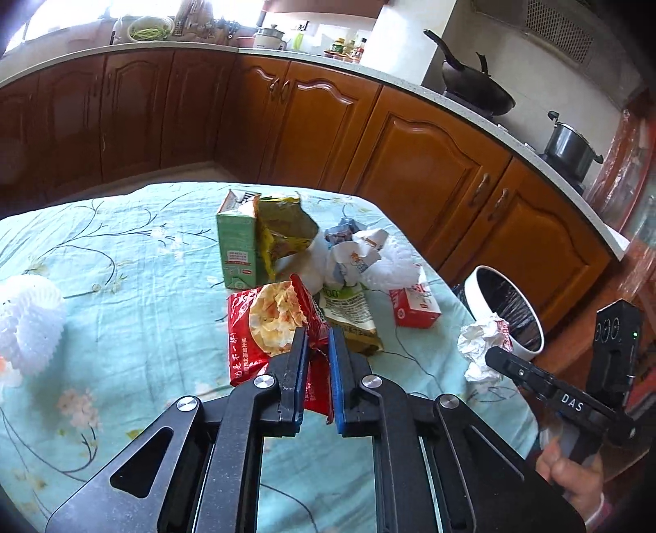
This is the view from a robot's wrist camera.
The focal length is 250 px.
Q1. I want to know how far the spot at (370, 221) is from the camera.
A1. 41.8 cm

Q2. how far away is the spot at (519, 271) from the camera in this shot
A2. 56.8 cm

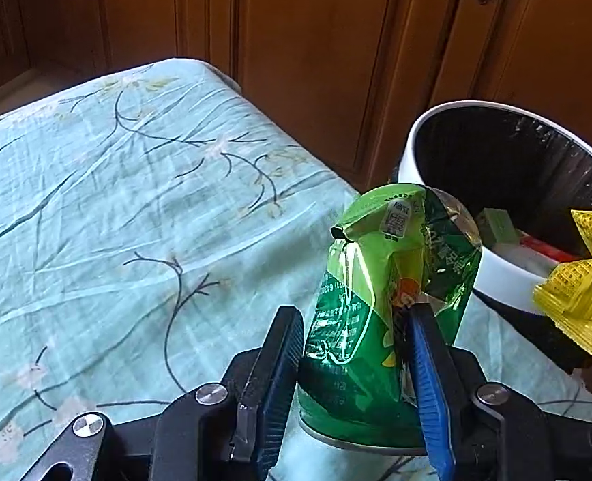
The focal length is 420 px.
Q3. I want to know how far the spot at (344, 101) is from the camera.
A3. 70.3 cm

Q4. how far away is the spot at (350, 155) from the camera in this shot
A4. 77.6 cm

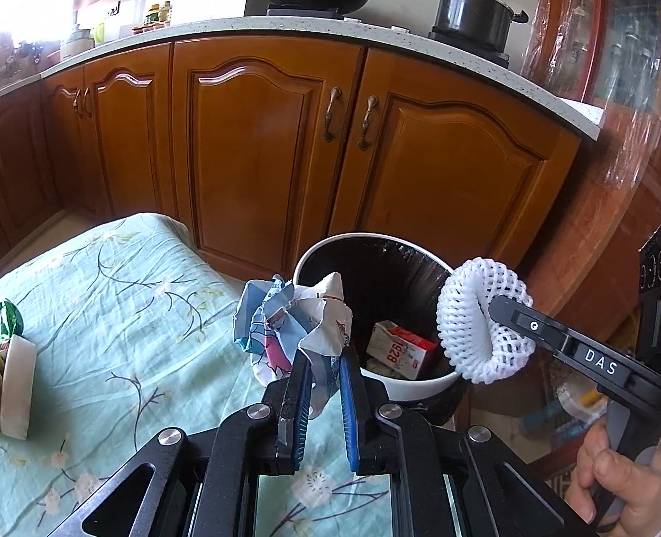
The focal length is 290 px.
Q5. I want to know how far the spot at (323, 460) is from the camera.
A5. 17.1 cm

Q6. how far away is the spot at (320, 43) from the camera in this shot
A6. 41.6 cm

